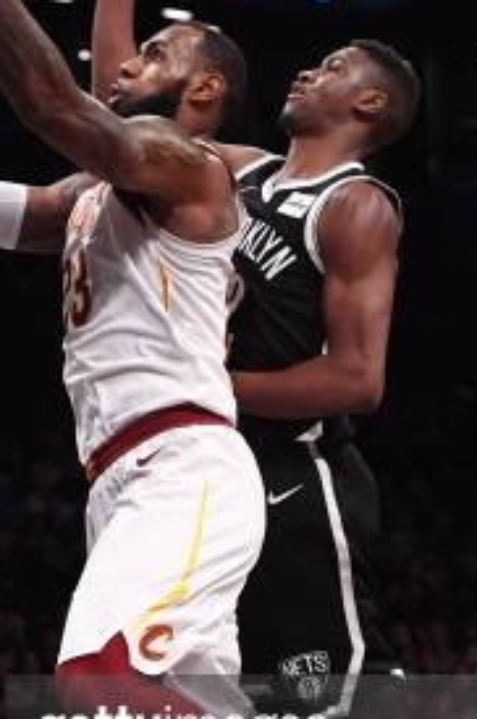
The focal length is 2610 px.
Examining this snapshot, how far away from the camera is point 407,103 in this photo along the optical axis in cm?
590

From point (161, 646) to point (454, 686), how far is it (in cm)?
1429

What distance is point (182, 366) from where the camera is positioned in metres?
5.34

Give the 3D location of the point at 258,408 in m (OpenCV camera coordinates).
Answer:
(0.04, 0.11, 5.66)

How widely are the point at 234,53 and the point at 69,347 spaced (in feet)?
2.37

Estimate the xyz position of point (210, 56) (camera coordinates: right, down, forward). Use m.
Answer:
(-0.06, -0.63, 5.51)

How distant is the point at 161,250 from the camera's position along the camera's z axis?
533cm

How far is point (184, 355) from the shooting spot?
5335 mm

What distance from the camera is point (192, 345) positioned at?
17.5 ft

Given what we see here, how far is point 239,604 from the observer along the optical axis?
18.9 ft

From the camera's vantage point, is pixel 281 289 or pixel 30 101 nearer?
pixel 30 101

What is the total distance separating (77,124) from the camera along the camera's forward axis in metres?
4.92

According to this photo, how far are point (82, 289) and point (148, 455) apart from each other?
38 centimetres

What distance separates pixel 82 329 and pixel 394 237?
0.76 m

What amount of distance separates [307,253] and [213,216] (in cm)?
46

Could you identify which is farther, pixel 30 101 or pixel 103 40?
pixel 103 40

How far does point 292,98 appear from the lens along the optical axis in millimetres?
5960

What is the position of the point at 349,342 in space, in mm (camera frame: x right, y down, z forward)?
(238, -36, 5605)

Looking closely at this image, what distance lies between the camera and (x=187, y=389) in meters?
5.32

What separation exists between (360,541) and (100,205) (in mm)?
989
